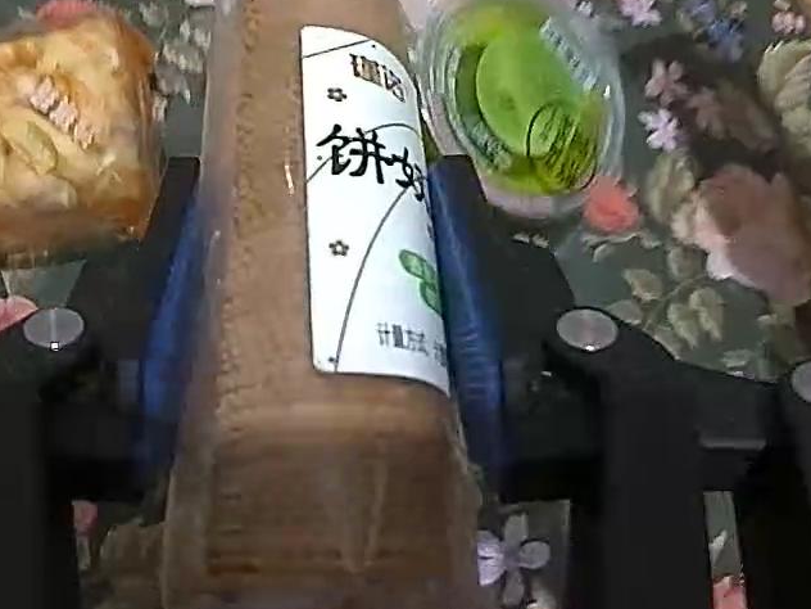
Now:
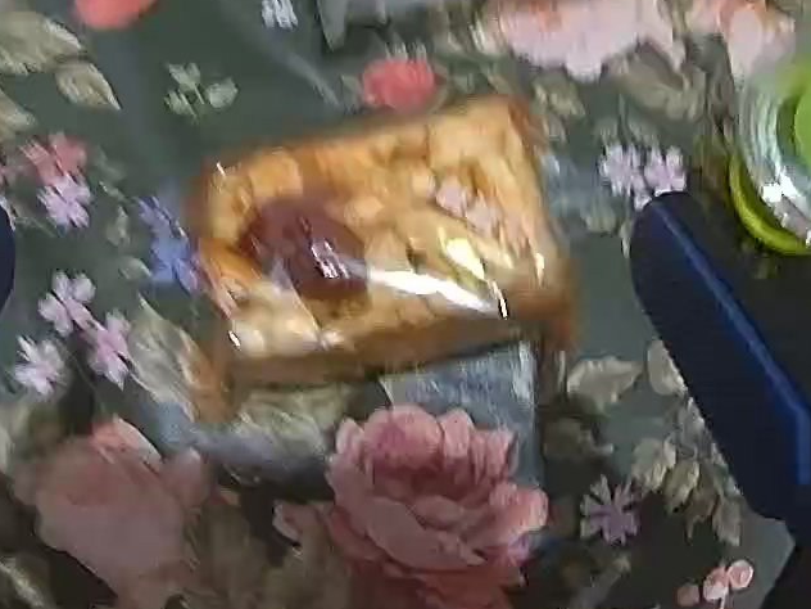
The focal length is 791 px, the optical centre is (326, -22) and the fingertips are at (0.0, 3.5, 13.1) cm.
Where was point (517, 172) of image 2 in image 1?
[103, 81]
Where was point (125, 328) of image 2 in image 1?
out of view
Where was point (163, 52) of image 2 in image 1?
out of view
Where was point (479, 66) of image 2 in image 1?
[138, 4]
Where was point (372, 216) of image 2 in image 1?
out of view
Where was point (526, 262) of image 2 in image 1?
[93, 159]
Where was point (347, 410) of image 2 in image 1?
out of view
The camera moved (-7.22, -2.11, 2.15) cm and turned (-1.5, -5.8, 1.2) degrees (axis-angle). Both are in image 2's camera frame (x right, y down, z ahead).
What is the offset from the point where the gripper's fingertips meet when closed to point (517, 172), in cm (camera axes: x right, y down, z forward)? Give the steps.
Match in image 1: (103, 81)
Lens distortion: small
Without the rotation = (103, 81) rotated by (1.5, 5.8, -1.2) degrees = (190, 62)
Disparity in x = 190 - 517 = -327 px
Pixels from centre = 190 - 326 = -136 px
Depth = (focal length × move right - pixels from centre × move ahead) / disparity = (791 × (-7.22) - (-136) × 2.15) / (-327) = (-5711.02 - (-292.4)) / (-327) = -5418.62 / (-327) = 16.6 cm
Right of the camera ≈ 4.2 cm
Down from the camera ≈ 4.3 cm
Offset = (right, down, depth) - fingertips = (4.2, 4.3, 16.6) - (0.0, 3.5, 13.1) = (4.2, 0.8, 3.5) cm
Is that point where the fingertips would close? no
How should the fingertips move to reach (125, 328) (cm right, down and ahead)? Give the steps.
Match in image 1: out of view, so can't triangulate
Depth by eye ≈ 17.1 cm
Right of the camera ≈ -4.8 cm
Down from the camera ≈ 8.3 cm
Offset = (right, down, depth) - fingertips = (-4.8, 8.3, 17.1) - (0.0, 3.5, 13.1) = (-4.8, 4.8, 4.0) cm
Is that point where the fingertips would close? no
